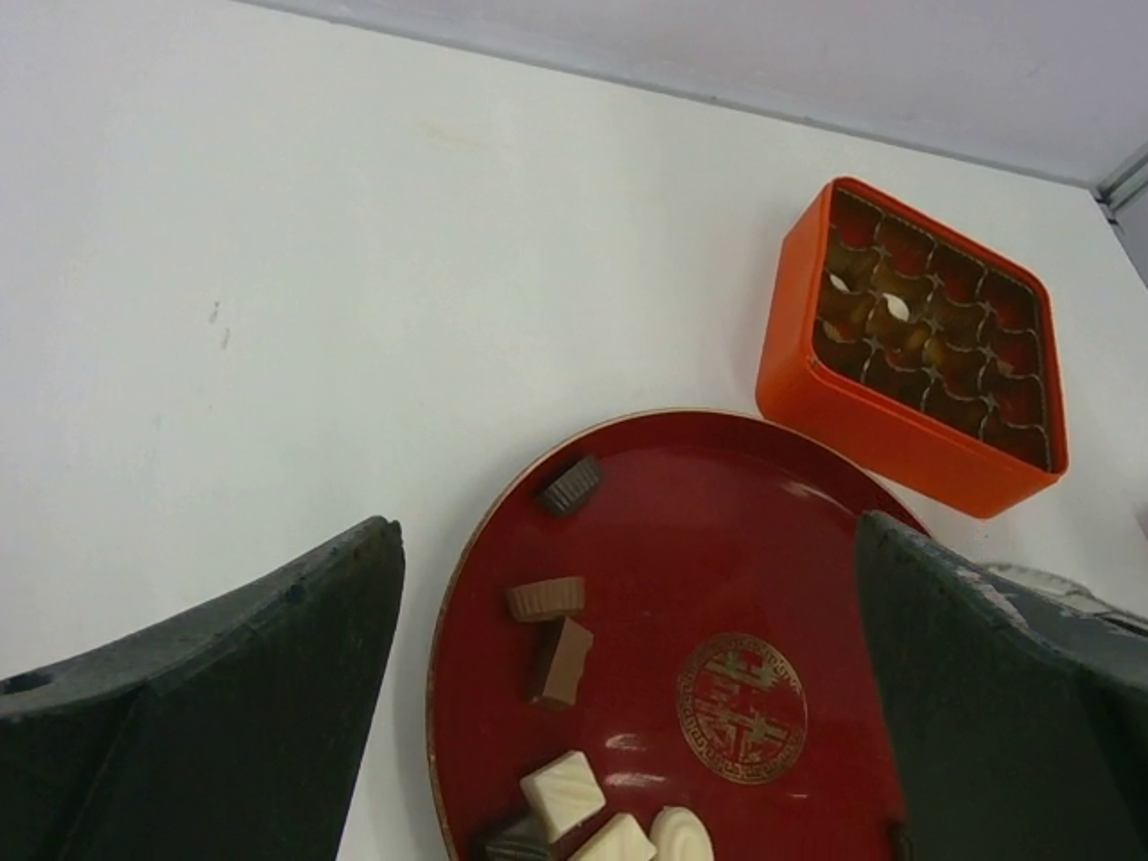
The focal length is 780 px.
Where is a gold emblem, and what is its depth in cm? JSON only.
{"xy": [743, 713], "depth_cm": 36.6}
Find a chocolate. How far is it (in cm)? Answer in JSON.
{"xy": [547, 600], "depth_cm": 33.6}
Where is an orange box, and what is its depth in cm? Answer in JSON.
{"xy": [906, 372], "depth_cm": 47.1}
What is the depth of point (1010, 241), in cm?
68.0
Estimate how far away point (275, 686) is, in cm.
9.6
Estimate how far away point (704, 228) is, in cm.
53.4
